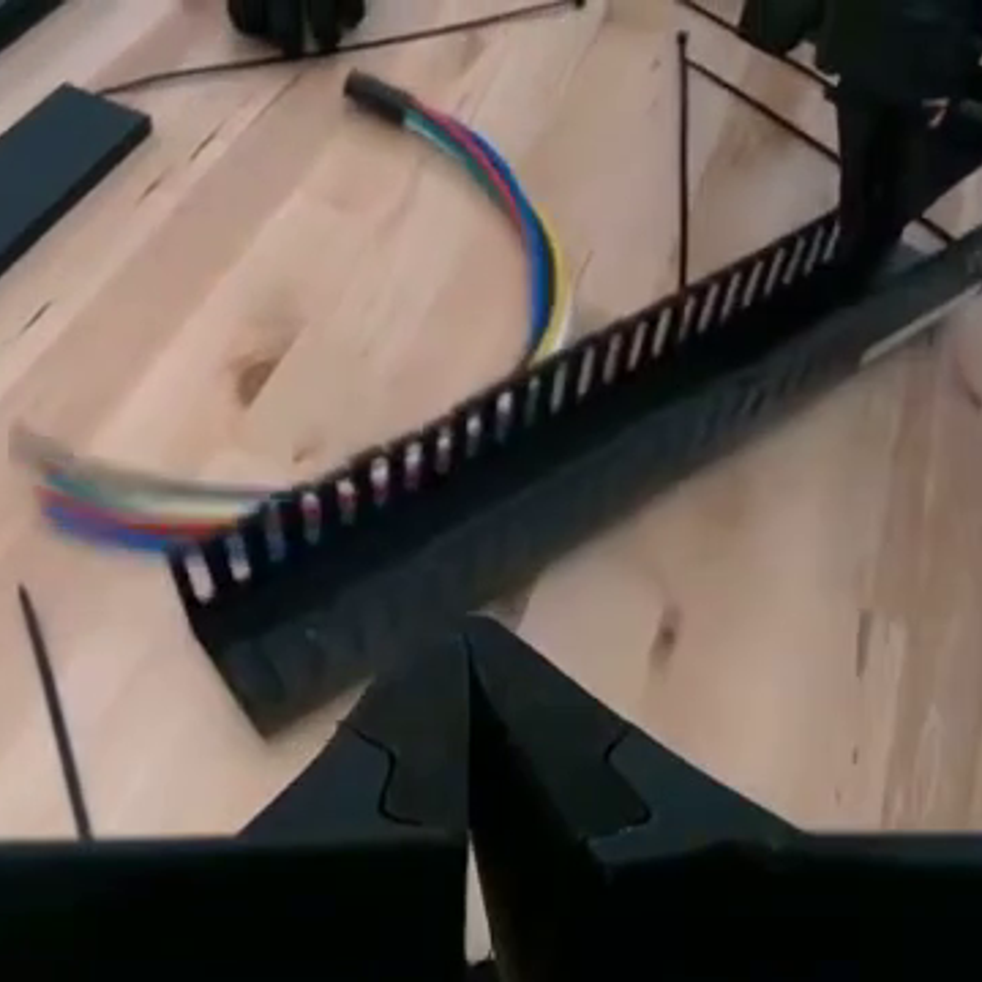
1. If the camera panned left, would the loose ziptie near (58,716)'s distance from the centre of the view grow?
no
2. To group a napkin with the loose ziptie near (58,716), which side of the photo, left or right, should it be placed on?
left
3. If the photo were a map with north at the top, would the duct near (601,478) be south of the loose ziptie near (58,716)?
no
